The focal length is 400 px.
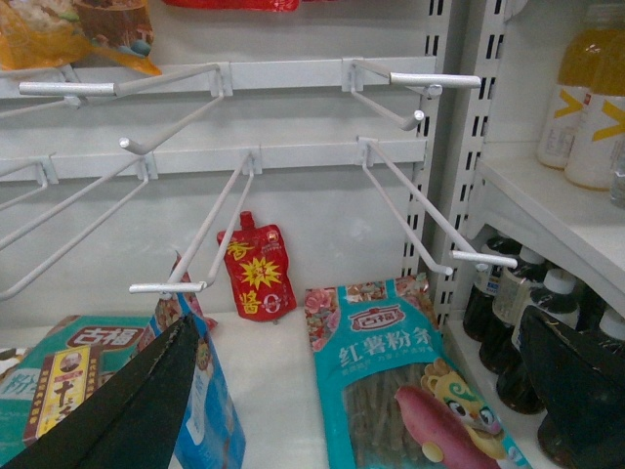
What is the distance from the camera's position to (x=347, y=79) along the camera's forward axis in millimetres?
447

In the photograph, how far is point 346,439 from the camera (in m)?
0.418

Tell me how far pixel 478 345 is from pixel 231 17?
23.10 inches

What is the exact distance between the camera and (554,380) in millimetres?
88

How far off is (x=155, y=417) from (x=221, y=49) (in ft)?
1.466

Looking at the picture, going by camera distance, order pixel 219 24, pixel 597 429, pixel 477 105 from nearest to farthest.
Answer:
pixel 597 429 < pixel 219 24 < pixel 477 105

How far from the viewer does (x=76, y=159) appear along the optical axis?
1.536 ft

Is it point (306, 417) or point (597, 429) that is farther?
point (306, 417)

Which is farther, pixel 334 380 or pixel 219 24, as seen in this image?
pixel 334 380

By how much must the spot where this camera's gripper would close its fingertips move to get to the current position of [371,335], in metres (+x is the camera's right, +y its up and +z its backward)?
(0.061, -0.098, -0.428)

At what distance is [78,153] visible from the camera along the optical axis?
48.1 centimetres

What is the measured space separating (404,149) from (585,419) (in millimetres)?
461

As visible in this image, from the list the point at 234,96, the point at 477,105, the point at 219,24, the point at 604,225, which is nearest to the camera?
the point at 604,225

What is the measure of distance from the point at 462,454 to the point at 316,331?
0.255m

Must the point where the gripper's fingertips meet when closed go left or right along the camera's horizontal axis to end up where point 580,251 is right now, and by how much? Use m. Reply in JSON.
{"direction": "right", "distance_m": 0.226}

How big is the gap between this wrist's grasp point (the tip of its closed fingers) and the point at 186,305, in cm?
29.4

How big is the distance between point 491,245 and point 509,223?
114 millimetres

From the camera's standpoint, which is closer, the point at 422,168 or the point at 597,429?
the point at 597,429

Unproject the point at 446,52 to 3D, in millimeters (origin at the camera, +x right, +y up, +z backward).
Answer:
(164, 251, -501)

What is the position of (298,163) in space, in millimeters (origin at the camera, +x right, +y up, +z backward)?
(-27, 104, -496)

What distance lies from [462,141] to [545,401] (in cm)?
50.8

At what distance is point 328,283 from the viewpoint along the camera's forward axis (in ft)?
2.094

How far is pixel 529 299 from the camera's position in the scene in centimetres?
47.7

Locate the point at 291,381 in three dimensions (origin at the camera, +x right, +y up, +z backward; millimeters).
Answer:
(-37, -178, -515)

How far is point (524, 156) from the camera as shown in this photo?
54.8cm

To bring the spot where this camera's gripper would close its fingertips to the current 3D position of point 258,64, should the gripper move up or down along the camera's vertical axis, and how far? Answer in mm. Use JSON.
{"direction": "up", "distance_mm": 224}

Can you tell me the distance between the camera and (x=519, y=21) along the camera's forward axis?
18.34 inches
